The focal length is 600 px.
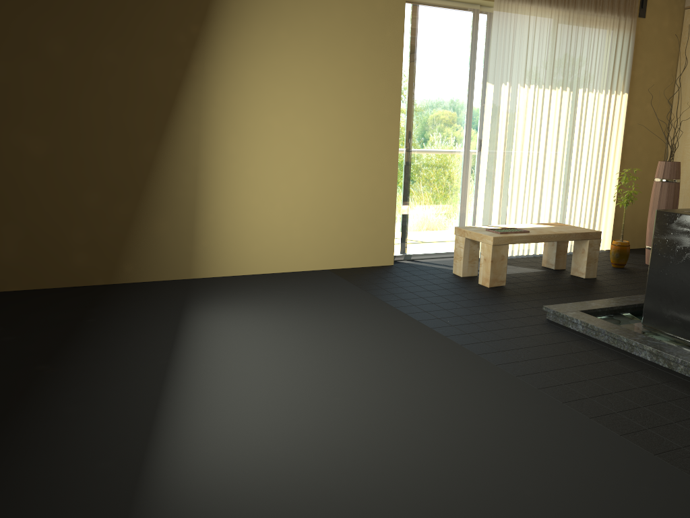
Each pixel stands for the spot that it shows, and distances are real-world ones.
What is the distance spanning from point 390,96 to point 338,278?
1.59 meters

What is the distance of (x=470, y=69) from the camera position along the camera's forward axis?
5469 mm

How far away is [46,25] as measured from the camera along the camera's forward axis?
393 centimetres

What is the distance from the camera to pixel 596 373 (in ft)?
9.74

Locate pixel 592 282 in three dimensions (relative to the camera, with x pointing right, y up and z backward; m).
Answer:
(2.03, -0.27, -4.91)

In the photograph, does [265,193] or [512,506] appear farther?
[265,193]

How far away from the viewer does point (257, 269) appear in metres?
4.83

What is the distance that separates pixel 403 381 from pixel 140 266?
8.17ft

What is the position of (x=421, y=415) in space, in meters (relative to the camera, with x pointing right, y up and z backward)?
(0.32, -0.69, -2.47)

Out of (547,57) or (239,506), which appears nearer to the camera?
(239,506)

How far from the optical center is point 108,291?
4.21 meters

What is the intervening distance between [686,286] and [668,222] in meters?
0.38

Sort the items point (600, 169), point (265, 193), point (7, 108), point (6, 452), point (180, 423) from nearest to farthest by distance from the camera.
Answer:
point (6, 452), point (180, 423), point (7, 108), point (265, 193), point (600, 169)

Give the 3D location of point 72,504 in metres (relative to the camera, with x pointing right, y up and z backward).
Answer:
(-0.83, -0.78, -1.82)

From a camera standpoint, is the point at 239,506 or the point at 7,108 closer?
the point at 239,506

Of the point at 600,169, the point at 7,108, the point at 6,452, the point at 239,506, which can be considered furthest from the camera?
the point at 600,169

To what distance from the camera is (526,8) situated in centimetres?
536

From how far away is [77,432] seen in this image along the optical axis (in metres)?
2.25

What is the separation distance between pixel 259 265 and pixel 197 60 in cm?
162

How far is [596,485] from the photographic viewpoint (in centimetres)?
200

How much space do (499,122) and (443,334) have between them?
270 cm

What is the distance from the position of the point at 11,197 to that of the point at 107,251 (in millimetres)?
712

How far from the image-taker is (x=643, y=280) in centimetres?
504
